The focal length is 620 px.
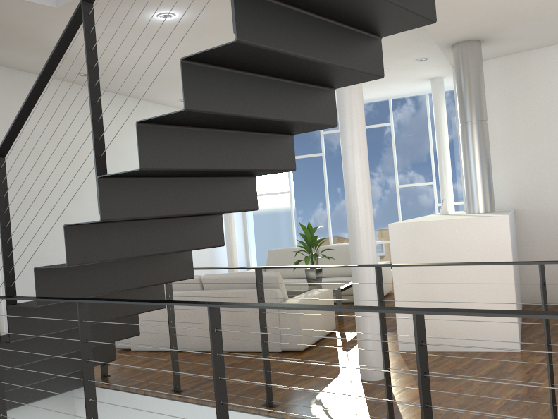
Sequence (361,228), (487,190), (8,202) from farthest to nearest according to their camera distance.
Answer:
(487,190) → (361,228) → (8,202)

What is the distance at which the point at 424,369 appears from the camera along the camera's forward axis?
151cm

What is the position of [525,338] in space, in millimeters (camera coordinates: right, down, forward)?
(1650, 864, 4186)

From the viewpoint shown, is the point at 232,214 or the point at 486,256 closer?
the point at 486,256

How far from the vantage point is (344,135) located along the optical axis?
11.5ft

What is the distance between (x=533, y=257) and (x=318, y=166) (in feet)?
13.1

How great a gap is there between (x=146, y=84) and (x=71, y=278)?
3991 mm

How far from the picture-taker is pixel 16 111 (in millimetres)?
5343

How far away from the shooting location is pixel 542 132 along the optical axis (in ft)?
17.7

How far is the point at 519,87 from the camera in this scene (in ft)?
18.1

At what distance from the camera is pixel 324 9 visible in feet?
7.12

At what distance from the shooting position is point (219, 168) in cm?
249

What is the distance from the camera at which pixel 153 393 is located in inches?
142

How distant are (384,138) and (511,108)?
10.2 feet

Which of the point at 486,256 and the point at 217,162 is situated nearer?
the point at 217,162

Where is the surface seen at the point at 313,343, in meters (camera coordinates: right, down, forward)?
(0.26, 0.98, 4.58)

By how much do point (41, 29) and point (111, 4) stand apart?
711 mm

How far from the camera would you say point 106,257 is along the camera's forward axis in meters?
2.62

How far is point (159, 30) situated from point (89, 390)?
306 cm

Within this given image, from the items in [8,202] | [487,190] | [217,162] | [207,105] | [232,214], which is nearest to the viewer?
[207,105]

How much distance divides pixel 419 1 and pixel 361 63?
12.1 inches

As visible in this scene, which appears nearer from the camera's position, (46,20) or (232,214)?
(46,20)

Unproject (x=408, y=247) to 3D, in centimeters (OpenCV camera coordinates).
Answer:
(85, 25, 409)
